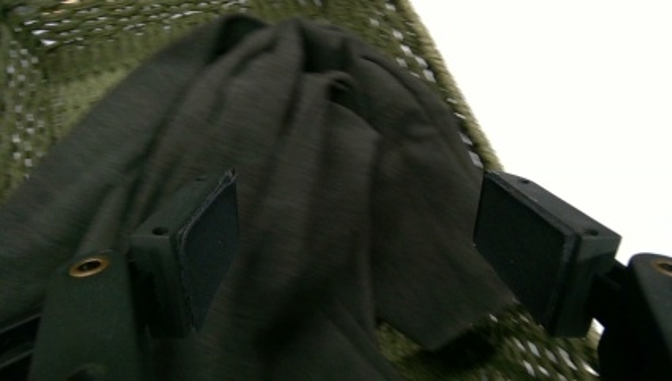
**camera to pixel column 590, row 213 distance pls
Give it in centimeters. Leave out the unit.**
27.9

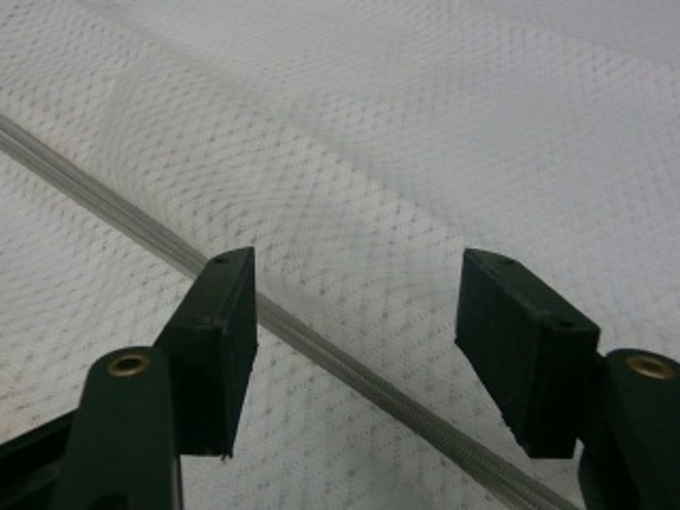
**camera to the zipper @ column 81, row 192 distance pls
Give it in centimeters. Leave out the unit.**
18.5

